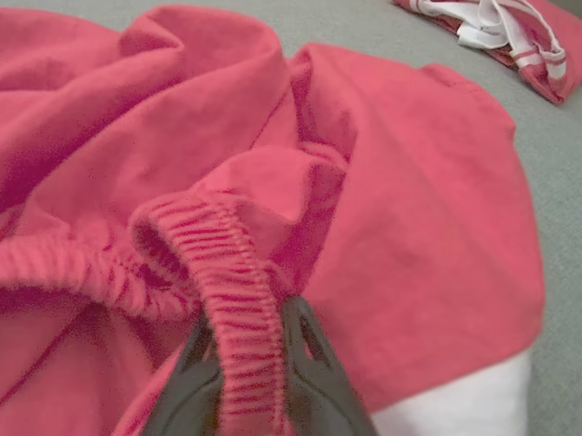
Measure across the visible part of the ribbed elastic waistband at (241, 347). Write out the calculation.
Actual size ≈ 5.5 cm
Edges: (184, 193), (273, 434)
Size in the image = √((273 - 184)² + (434 - 193)²) = 257 px
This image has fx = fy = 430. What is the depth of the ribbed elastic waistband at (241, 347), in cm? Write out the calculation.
Depth = focal length · actual size / size in the image = 430 · 5.5 / 257 = 9.2 cm
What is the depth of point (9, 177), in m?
0.111
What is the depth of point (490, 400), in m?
0.096
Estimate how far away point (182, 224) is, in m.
0.091
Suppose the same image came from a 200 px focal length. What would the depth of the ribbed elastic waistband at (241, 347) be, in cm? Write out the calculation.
Depth = focal length · actual size / size in the image = 200 · 5.5 / 257 = 4.3 cm
